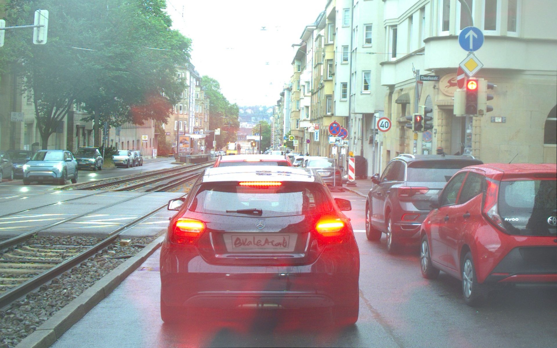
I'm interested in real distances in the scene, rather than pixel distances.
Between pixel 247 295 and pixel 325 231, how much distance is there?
864 mm

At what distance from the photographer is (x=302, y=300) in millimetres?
8350

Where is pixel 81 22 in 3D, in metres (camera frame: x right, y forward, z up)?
(-10.72, 54.72, 8.08)

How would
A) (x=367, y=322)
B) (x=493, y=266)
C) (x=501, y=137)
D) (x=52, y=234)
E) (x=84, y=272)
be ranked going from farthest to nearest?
(x=501, y=137) → (x=52, y=234) → (x=84, y=272) → (x=493, y=266) → (x=367, y=322)

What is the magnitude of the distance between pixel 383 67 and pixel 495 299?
1897 inches

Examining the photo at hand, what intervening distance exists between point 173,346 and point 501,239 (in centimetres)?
353

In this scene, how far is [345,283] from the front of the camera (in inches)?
331

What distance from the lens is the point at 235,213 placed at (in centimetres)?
854

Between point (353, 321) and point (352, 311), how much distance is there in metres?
0.11

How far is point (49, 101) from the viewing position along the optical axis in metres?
59.7

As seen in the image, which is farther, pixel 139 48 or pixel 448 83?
pixel 139 48

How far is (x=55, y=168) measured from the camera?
145ft

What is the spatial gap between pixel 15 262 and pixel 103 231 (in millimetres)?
3472

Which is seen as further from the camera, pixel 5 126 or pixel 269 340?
pixel 5 126

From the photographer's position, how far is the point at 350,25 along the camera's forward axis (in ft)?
241

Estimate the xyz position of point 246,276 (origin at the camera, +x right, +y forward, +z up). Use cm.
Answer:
(-25, 836, -89)

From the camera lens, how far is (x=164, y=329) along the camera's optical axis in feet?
28.1

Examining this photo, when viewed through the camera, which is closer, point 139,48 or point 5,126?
point 139,48

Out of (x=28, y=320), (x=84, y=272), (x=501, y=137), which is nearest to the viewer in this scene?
(x=28, y=320)

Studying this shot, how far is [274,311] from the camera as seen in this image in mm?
8509

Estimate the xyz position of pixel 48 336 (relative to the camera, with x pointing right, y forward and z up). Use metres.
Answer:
(-1.81, 7.90, -1.32)

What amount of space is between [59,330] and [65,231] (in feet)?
32.8

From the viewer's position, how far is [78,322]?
28.9 feet
